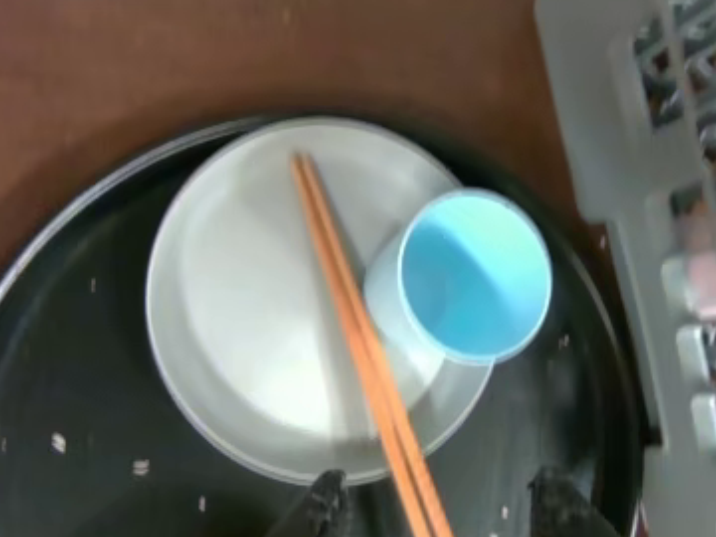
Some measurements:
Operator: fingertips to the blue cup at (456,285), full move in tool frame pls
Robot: 0.5 centimeters to the right, 7.7 centimeters down, 22.0 centimeters forward
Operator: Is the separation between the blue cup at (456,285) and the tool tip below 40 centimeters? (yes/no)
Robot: Yes
